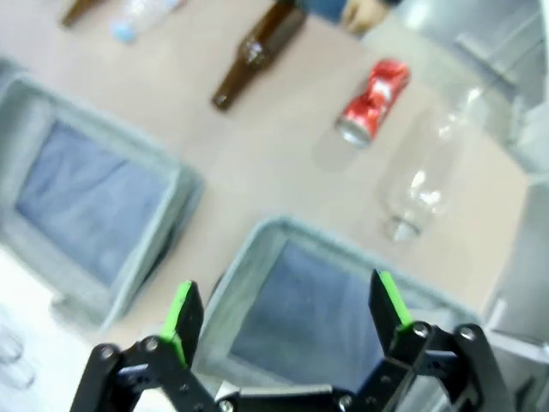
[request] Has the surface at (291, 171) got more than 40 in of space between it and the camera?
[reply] No
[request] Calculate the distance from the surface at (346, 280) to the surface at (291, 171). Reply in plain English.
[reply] Around 5.6 in, point to point.
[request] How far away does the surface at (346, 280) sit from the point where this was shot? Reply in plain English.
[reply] Depth: 13.5 in.
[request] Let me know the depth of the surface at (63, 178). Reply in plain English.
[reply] The surface at (63, 178) sits about 13.8 in away.
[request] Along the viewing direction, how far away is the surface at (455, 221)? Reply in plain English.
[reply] 14.0 in or so.
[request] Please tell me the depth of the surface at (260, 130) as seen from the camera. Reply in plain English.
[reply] I'd say 14.8 in.
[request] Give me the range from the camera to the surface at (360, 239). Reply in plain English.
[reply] The surface at (360, 239) sits about 14.1 in away.
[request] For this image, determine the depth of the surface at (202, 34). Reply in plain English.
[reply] It's about 15.4 in away.
